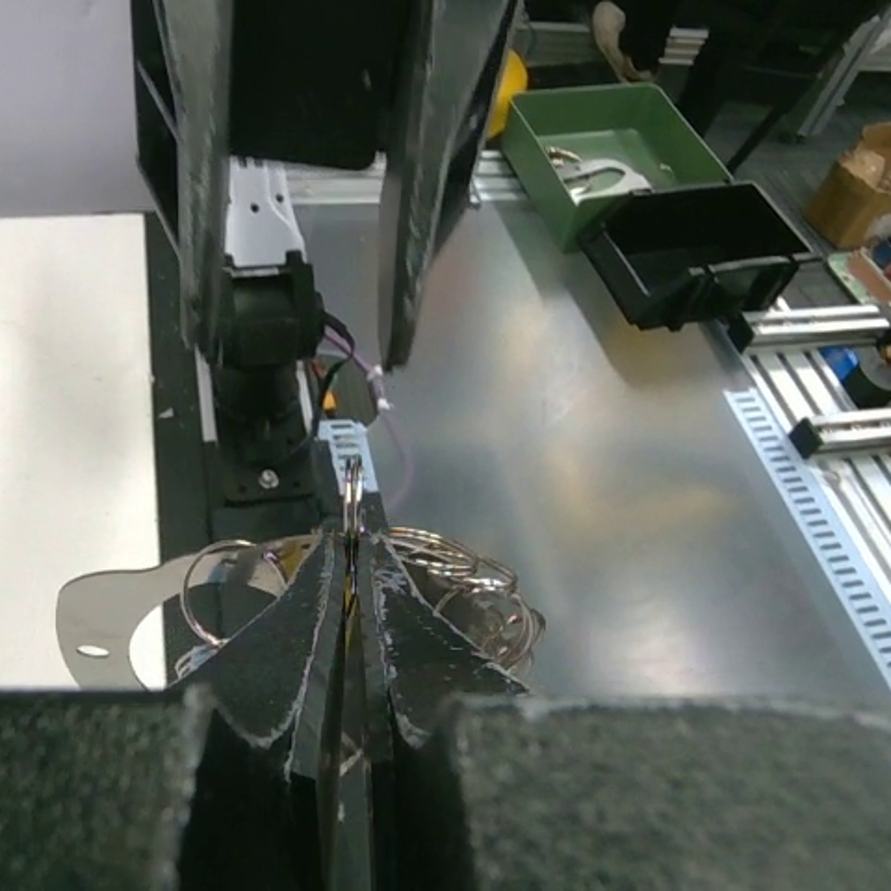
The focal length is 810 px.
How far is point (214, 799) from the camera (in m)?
0.037
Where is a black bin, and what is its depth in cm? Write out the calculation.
Location: (659, 255)
Edges: (600, 275), (795, 229)
Apparent span = sqrt((795 - 600)^2 + (275 - 229)^2) = 200 px
True span ≈ 18.4 cm
Depth = focal length * true span / apparent span = 810 * 18.4 / 200 = 74.5 cm
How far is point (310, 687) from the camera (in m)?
0.080
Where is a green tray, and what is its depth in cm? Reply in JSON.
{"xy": [604, 121], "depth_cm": 92.7}
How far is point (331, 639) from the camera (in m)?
0.096
